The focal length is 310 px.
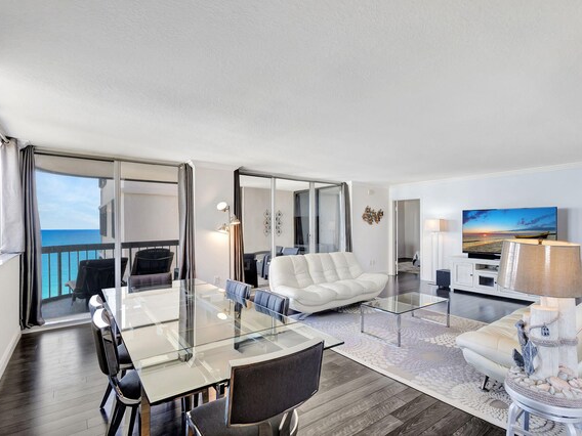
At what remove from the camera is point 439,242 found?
6.72 metres

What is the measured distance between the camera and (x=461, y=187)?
6.31m

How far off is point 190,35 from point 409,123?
2.18 m

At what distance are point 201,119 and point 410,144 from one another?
2504 mm

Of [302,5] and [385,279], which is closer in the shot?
[302,5]

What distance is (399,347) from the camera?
3261 mm

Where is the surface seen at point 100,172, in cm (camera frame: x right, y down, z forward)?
(-274, -66, 457)

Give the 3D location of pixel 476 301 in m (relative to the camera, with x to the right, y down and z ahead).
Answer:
(3.22, 1.44, 5.16)

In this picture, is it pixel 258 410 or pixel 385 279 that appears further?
pixel 385 279

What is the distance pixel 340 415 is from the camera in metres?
2.15

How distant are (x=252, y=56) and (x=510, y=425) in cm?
261

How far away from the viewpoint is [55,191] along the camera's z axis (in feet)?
14.1

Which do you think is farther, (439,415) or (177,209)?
(177,209)

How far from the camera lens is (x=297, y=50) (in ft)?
5.90

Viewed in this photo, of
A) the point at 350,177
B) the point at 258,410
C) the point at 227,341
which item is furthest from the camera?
the point at 350,177

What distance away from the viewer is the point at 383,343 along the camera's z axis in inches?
133

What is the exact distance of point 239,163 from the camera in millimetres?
5106

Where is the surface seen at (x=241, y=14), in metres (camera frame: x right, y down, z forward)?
(-0.24, -0.99, 1.50)

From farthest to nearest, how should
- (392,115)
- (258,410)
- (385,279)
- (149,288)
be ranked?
1. (385,279)
2. (149,288)
3. (392,115)
4. (258,410)

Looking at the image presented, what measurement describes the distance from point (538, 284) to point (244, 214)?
4917 mm

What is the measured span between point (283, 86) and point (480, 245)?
5315mm

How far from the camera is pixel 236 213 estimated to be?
5.39m

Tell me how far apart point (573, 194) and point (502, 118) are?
332 cm
